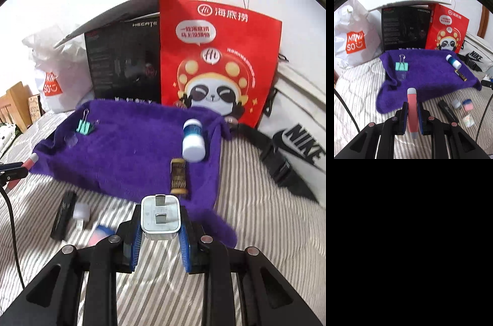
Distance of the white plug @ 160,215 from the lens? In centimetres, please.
9.6 cm
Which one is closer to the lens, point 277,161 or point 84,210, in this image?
point 84,210
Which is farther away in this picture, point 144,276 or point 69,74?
point 69,74
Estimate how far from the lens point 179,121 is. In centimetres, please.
30.8 cm
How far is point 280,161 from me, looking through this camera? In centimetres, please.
20.7 cm
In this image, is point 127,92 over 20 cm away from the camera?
yes
